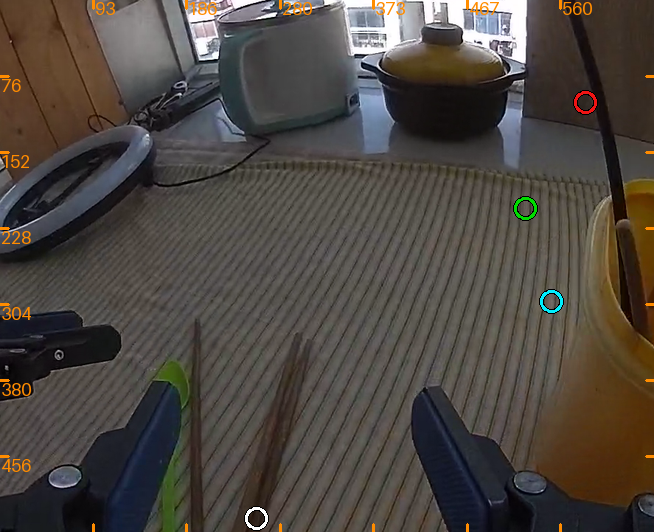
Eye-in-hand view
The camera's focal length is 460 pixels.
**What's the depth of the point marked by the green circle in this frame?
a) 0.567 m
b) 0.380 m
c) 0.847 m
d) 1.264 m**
b

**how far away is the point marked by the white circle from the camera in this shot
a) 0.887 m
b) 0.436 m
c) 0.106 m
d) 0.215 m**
d

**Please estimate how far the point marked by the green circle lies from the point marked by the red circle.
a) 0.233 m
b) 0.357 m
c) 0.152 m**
a

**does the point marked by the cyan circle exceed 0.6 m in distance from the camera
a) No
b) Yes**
a

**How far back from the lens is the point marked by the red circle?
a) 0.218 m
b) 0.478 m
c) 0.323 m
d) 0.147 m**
b

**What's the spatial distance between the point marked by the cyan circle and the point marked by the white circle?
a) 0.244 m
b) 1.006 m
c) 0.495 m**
a

